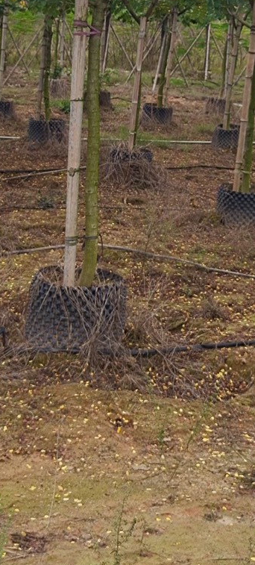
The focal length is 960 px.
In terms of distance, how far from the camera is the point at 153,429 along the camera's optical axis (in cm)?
491

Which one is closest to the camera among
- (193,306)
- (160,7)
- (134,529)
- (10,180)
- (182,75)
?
(134,529)

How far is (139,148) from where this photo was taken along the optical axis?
11.6 m

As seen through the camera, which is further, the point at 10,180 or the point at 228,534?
the point at 10,180

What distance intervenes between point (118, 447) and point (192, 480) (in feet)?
1.42

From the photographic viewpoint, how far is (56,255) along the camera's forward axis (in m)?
7.76

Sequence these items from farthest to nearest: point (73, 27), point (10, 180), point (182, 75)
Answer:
point (182, 75) > point (10, 180) > point (73, 27)

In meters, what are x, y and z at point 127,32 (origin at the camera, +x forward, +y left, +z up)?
(29.74, -0.02, 7.92)

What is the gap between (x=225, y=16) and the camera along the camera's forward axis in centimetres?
1297

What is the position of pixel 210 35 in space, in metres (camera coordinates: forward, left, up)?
(27.06, -2.42, 7.10)

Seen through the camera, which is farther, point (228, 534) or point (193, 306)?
point (193, 306)

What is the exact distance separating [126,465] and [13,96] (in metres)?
18.8

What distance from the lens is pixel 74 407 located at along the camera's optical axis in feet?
16.5

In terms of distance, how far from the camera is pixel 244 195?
908 centimetres

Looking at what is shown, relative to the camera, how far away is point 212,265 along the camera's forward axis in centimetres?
791

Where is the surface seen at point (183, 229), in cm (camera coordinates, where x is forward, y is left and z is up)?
(895, -52, 50)

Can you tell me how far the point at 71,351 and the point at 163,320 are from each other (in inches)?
40.3

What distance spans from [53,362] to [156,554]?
1.86 m

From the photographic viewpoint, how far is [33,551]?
3771mm

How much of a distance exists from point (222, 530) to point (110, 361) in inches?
64.8

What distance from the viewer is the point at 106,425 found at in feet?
16.0

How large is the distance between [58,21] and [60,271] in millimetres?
14287

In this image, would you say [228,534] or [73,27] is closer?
[228,534]
